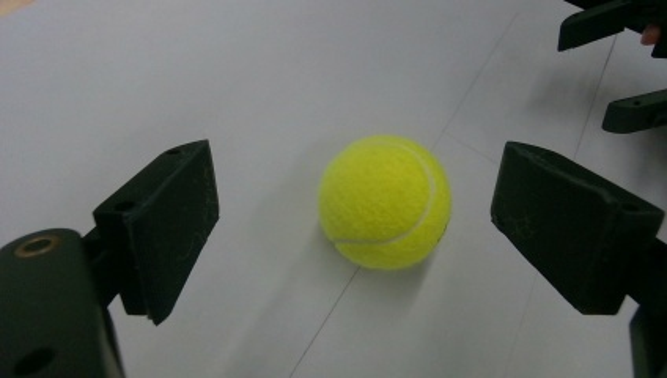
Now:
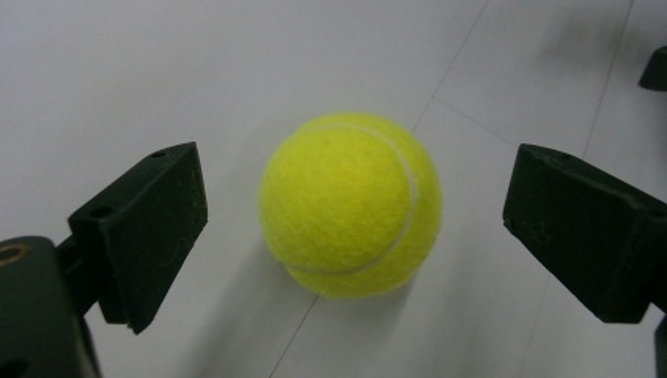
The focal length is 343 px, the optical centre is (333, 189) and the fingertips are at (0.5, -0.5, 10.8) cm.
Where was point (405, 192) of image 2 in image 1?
[426, 187]
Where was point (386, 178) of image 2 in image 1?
[414, 177]
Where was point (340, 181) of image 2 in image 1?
[383, 177]
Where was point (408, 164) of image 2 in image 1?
[428, 170]
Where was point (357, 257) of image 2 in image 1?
[393, 229]
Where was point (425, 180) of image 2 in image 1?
[440, 181]
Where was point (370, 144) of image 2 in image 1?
[403, 154]
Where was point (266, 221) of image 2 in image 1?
[327, 205]
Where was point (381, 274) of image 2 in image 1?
[409, 245]
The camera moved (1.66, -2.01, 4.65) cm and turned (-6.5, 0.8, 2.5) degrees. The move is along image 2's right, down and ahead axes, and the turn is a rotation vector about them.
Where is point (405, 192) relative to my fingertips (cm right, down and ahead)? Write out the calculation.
In image 1: (426, 187)
Lens distortion: small
With the camera's turn undone = (426, 187) rotated by (6.5, -0.8, -2.5) degrees = (421, 144)
Shift in y = 144 - 192 = -48 px
Pixels from centre = 144 - 189 = -45 px
Depth = (focal length * move down - pixels from centre * move ahead) / shift = (343 * (-2.01) - (-45) * 4.65) / (-48) = (-689.43 - (-209.25)) / (-48) = -480.18 / (-48) = 10.0 cm
Right of the camera = (x - centre x) * depth / focal length = (405 - 333) * 10.0 / 343 = 2.1 cm
Down from the camera = (y - centre y) * depth / focal length = (192 - 189) * 10.0 / 343 = 0.1 cm
From the fingertips = (right, down, depth) - fingertips = (2.1, 0.1, 10.0) - (0.5, -0.5, 10.8) = (1.6, 0.6, -0.8) cm
Between the fingers? yes
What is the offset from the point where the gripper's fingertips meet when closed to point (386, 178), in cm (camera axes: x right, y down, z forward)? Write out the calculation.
In image 1: (414, 177)
Lens distortion: small
With the camera's turn undone = (414, 177) rotated by (6.5, -0.8, -2.5) degrees = (408, 134)
Shift in y = 134 - 178 = -44 px
Pixels from centre = 134 - 189 = -55 px
Depth = (focal length * move down - pixels from centre * move ahead) / shift = (343 * (-2.01) - (-55) * 4.65) / (-44) = (-689.43 - (-255.75)) / (-44) = -433.68 / (-44) = 9.9 cm
Right of the camera = (x - centre x) * depth / focal length = (386 - 333) * 9.9 / 343 = 1.5 cm
Down from the camera = (y - centre y) * depth / focal length = (178 - 189) * 9.9 / 343 = -0.3 cm
From the fingertips = (right, down, depth) - fingertips = (1.5, -0.3, 9.9) - (0.5, -0.5, 10.8) = (1.0, 0.2, -0.9) cm
Between the fingers? yes
